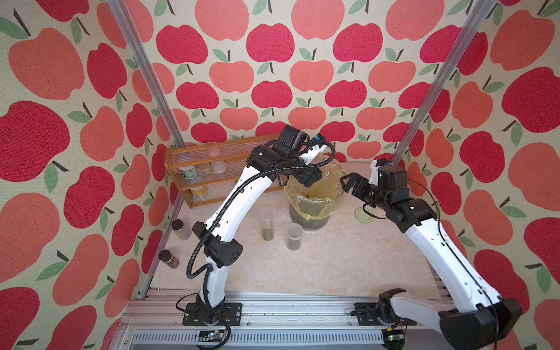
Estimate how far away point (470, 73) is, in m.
0.765
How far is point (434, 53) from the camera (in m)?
0.836
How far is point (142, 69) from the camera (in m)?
0.842
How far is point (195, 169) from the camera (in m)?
0.954
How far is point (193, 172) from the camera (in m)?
0.944
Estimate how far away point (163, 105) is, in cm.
96.6
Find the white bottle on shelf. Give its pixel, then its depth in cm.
(218, 165), 96.7 cm
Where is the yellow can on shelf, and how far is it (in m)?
(199, 193), 1.044 m
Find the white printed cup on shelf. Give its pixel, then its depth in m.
(188, 172), 0.930 m
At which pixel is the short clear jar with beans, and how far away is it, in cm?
(294, 237), 82.7 cm
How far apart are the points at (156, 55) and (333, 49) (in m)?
0.691
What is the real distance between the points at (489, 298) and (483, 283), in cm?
2.5
